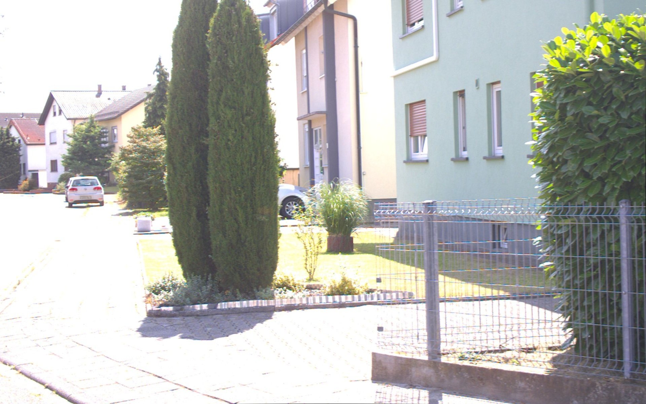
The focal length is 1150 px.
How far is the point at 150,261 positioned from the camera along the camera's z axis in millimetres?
20027

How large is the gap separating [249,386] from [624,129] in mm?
3207

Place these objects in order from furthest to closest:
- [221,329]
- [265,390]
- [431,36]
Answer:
[431,36] → [221,329] → [265,390]

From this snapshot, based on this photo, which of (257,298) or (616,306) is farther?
(257,298)

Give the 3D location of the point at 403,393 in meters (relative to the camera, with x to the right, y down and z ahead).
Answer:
(0.57, 1.34, 7.96)

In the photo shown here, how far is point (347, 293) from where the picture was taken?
12.6m

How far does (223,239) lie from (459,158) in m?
10.4

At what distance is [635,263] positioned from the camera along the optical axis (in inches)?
279

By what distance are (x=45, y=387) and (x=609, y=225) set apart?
14.7ft

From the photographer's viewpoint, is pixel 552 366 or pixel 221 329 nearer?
pixel 552 366

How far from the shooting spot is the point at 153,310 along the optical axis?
12.8 m

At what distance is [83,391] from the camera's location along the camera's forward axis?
8641mm

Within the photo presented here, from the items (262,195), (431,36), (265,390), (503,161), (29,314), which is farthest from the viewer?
(431,36)

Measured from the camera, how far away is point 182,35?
13.0 metres

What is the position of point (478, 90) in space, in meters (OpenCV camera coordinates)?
(2.86, -1.94, 20.87)

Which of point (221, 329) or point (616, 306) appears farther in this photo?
point (221, 329)

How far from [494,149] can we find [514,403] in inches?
510

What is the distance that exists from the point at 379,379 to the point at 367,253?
12.2 meters

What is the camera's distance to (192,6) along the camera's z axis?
42.9ft

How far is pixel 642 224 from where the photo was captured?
6792 mm

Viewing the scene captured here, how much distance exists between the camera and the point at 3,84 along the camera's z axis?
161 ft

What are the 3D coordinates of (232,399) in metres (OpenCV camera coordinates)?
(-0.62, 1.40, 8.07)

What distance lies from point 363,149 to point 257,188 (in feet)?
69.7
